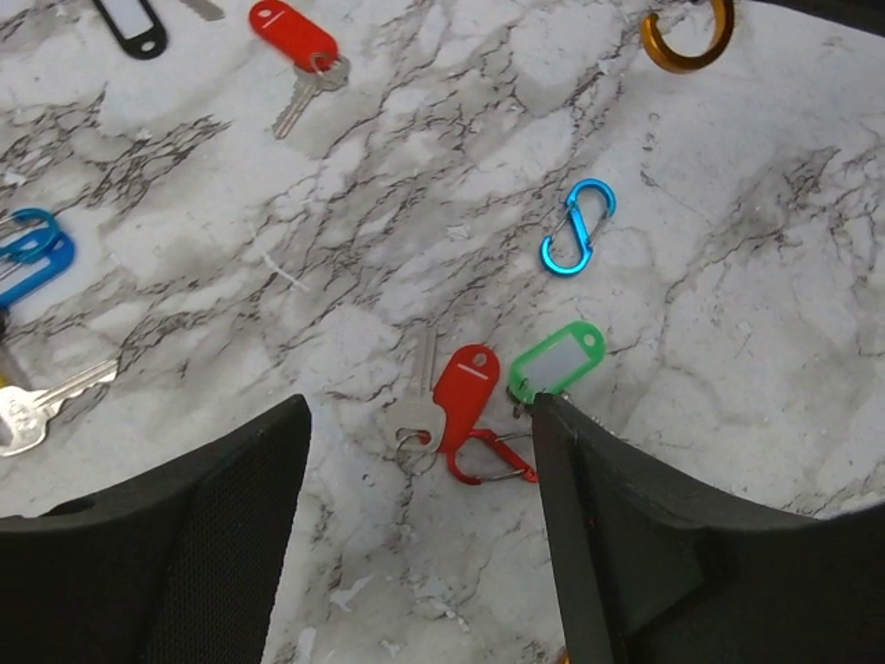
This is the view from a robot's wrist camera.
- Scanning the photo from right to left, which object comes up first: the red-tagged key near (278, 24) or the red tag near (465, 386)?
(a) the red tag (b) the red-tagged key
- a
- Reading the scene left to right like a line of text, which comes first, the red tag near (465, 386) or the red-tagged key near (278, 24)?
(a) the red tag (b) the red-tagged key
- b
